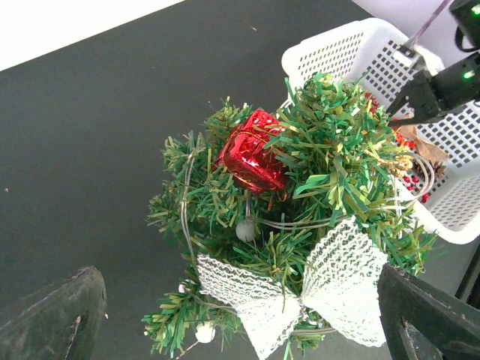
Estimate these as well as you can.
Going 4 cm along the direction the fingers point: short of the red gift ornament seen at (x=252, y=164) still?
Yes
am I lined up on the red gift ornament seen at (x=252, y=164) to within 3 cm
Yes
